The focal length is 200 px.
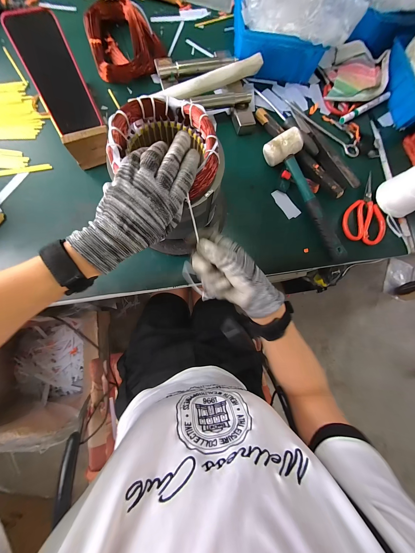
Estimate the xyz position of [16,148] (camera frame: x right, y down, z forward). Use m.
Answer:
(-0.385, -0.257, 0.394)

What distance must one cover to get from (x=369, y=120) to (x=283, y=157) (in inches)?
11.25

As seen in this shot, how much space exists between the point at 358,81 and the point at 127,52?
539mm

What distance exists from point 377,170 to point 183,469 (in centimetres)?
65.0

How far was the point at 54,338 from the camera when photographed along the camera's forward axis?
81.8 centimetres

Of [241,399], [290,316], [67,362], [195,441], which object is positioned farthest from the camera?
[67,362]

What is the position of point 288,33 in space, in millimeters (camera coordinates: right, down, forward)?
(163, -486, 391)

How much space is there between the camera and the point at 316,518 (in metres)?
0.15

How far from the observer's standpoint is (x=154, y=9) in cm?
46.9

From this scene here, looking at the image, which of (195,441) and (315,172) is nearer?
(195,441)

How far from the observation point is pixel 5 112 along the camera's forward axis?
0.40m

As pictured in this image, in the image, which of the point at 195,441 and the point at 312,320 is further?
the point at 312,320

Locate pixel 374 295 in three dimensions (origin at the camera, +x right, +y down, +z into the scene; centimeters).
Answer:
(99.6, 11.5, 116.7)

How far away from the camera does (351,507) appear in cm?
16.4

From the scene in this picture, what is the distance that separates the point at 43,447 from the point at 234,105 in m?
1.05

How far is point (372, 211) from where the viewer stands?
17.02 inches

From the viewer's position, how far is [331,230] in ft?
1.35

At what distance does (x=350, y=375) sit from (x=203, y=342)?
1.28m

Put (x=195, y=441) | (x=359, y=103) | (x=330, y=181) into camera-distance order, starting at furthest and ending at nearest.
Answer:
(x=359, y=103)
(x=330, y=181)
(x=195, y=441)

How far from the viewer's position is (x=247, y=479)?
167 millimetres

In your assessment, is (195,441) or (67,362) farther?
(67,362)

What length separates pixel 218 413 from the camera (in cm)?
24.4

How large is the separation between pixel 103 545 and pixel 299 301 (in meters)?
1.23
